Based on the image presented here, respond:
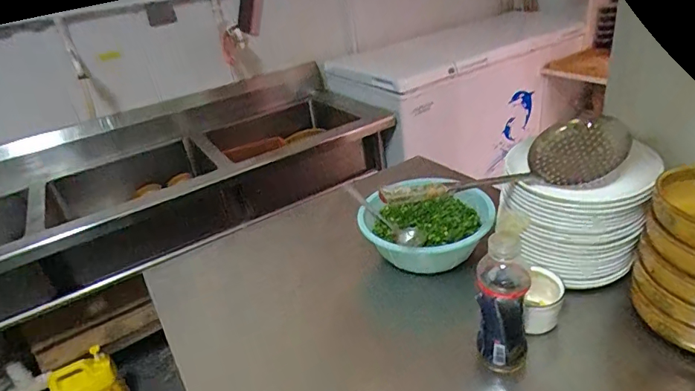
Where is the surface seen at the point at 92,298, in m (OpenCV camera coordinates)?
(-0.863, 0.349, 1.520)

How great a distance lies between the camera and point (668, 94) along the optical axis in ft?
2.618

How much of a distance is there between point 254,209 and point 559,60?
1458 mm

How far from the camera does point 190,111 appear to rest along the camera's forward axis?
2.021m

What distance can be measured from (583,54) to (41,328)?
2.386 metres

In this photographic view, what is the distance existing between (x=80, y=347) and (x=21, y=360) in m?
0.192

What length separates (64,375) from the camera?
4.805 ft

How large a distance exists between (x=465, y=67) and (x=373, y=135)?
1.547ft

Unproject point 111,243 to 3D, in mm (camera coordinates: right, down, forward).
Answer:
(-701, 143, 1335)

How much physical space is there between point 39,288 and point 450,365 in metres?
1.173

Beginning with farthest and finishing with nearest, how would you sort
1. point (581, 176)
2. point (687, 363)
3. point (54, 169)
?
point (54, 169) > point (581, 176) > point (687, 363)

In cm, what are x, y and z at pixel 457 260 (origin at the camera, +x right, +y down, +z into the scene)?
(20.7, 12.3, 84.7)

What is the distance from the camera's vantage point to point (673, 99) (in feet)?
2.639

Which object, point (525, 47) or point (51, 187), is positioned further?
point (525, 47)

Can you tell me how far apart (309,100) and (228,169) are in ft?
2.449

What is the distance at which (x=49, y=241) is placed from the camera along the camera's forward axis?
119.7 cm

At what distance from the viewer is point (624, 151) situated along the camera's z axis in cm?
69.4

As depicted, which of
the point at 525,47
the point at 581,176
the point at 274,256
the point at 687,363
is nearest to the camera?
the point at 687,363

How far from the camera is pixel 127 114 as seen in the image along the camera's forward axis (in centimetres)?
180.5

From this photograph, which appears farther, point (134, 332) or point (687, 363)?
point (134, 332)

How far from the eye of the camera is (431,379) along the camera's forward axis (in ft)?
2.804

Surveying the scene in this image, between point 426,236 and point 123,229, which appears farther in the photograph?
point 123,229

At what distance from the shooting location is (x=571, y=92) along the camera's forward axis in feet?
6.719
